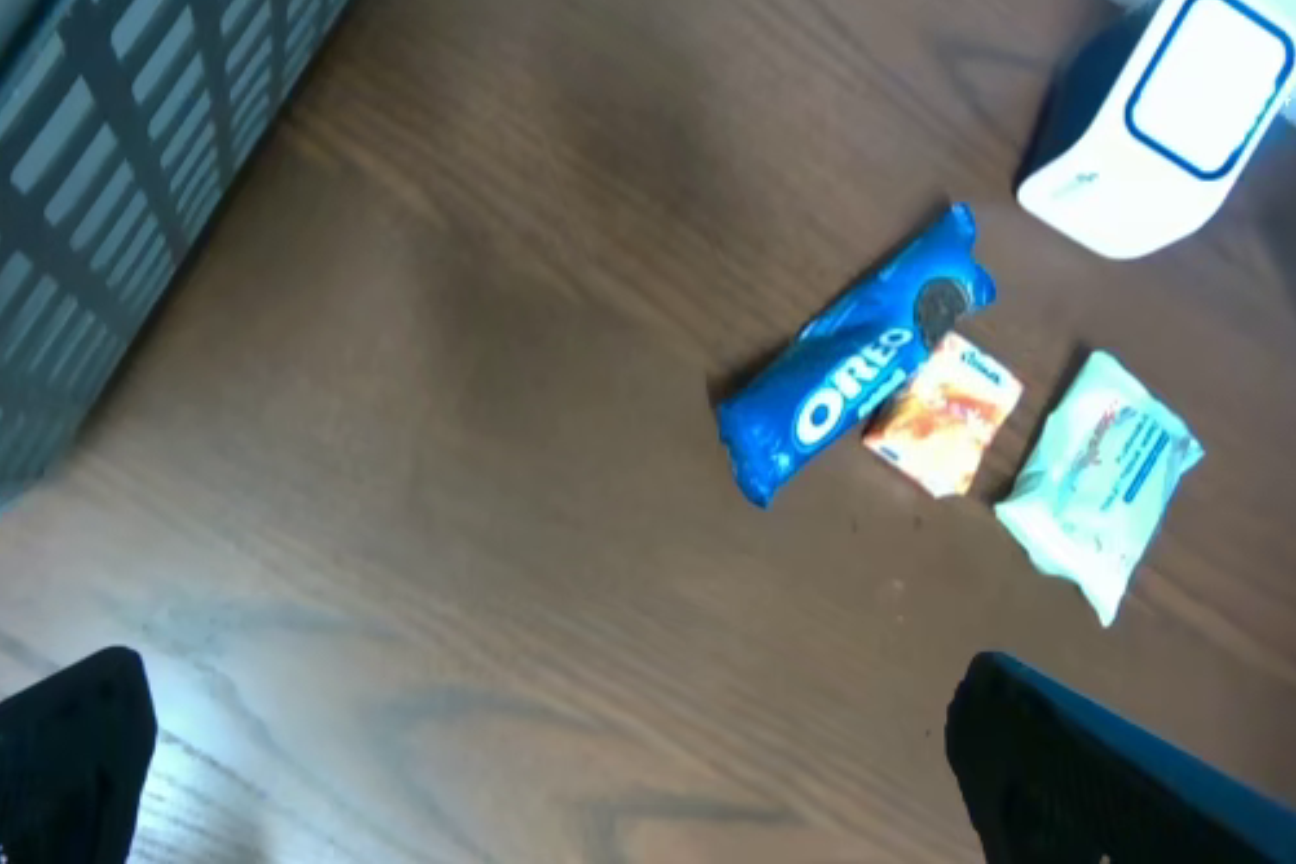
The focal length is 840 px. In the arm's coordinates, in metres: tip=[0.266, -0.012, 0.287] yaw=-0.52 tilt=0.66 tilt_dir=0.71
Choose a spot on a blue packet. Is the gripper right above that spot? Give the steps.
Blue packet: at (860, 347)
Where the gripper would land: (377, 573)
Error right in the picture ≈ 0.225 m
Error up in the picture ≈ 0.110 m
Picture right, in the arm's axes = (cos(yaw), sin(yaw)) = (cos(-0.52), sin(-0.52)) = (0.868, -0.497)
Picture up, in the arm's axes = (-sin(yaw), cos(yaw)) = (0.497, 0.868)
Move = error right × picture right + error up × picture up = 0.225 × (0.868, -0.497) + 0.110 × (0.497, 0.868) = (0.250, -0.016) m
Goal = tip + move = (0.266, -0.012) + (0.250, -0.016) = (0.516, -0.028) m
Distance to move = √(0.250² + (-0.016)²) = 0.251 m
Lined up (within 0.02 m)? 0.251 ≥ 0.02, so no
